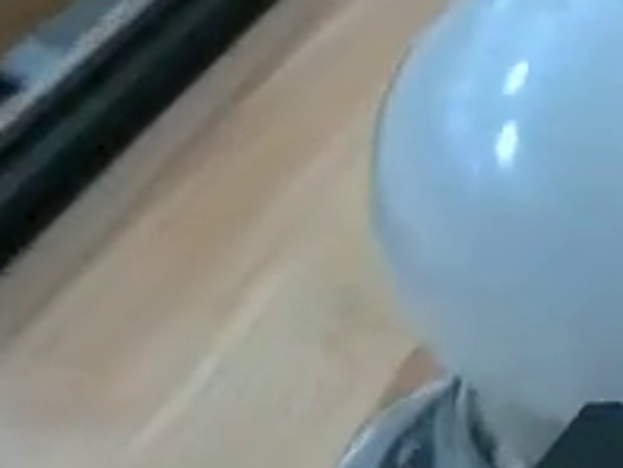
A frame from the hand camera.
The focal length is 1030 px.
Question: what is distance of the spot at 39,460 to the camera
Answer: 250mm

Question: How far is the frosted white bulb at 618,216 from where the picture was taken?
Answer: 117mm

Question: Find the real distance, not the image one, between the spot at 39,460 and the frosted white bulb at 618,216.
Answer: 173mm

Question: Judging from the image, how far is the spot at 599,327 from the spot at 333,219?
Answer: 170mm

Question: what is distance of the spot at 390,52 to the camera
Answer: 328mm

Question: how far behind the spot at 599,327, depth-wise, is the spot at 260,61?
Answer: 209mm

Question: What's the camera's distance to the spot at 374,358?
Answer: 258mm

